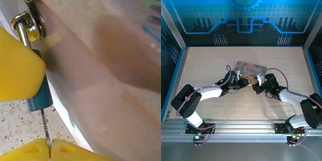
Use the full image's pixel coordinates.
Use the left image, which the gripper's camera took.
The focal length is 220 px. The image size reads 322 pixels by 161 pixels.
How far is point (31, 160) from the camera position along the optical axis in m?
0.072

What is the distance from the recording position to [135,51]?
0.163 ft

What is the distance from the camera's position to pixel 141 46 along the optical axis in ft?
0.159

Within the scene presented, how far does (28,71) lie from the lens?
0.079 m

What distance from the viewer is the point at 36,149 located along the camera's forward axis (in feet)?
0.265

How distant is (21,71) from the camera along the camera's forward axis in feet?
0.249

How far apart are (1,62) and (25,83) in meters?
0.013

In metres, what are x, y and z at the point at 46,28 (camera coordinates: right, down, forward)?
(-0.014, -0.022, 0.088)

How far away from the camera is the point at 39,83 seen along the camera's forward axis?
0.277 feet

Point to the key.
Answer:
(45,130)

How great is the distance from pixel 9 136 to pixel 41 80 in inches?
5.24

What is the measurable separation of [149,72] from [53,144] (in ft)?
0.169

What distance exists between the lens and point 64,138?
0.186 metres

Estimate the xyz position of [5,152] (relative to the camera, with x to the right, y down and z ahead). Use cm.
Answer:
(-6.8, 6.6, 19.1)

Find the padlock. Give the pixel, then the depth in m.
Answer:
(39, 96), 0.088 m
